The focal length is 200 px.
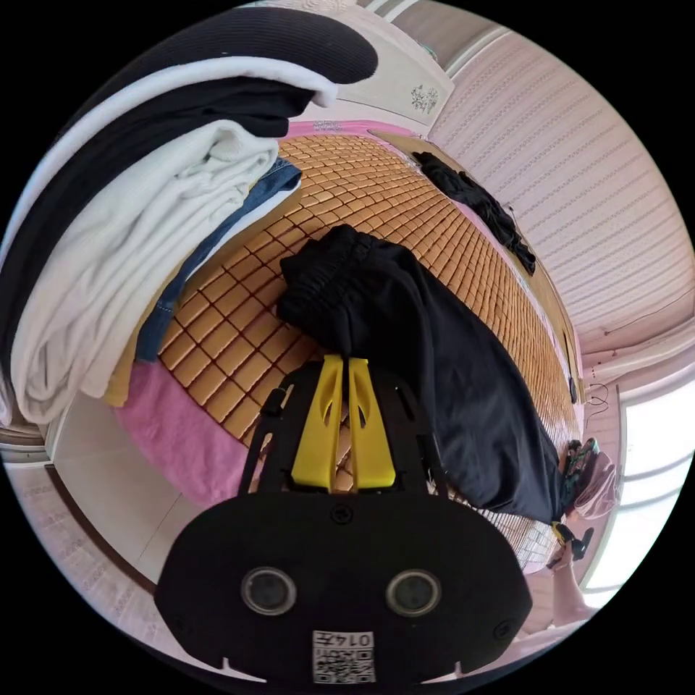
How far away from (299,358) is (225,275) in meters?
0.13

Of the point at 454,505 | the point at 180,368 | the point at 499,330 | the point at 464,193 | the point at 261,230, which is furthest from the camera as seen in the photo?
the point at 464,193

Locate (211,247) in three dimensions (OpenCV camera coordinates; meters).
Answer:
(-0.140, -0.109, 0.162)

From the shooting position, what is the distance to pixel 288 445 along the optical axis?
0.07m

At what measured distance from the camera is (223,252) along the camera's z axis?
19.3cm

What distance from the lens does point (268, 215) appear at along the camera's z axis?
0.22 metres

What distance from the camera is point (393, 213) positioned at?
1.218 ft

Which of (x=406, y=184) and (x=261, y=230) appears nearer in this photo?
(x=261, y=230)

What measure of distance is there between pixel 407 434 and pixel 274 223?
304 mm

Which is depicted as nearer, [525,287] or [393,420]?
[393,420]

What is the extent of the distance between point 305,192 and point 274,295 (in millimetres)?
218

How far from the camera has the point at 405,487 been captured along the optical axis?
0.188 feet

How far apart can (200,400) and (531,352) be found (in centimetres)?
83.7

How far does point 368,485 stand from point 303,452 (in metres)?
0.03

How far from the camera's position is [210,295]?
7.53 inches

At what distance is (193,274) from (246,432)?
174 millimetres

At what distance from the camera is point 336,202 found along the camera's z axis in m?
0.30

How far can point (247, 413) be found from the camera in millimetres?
181

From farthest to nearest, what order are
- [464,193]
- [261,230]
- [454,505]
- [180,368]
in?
[464,193]
[261,230]
[180,368]
[454,505]

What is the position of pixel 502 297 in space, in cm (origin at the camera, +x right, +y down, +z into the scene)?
(45.6, -16.8, 49.4)

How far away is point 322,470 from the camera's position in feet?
0.21

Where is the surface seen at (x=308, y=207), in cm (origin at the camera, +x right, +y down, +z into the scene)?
(-6.5, -23.8, 27.7)

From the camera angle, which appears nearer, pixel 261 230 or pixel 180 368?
pixel 180 368
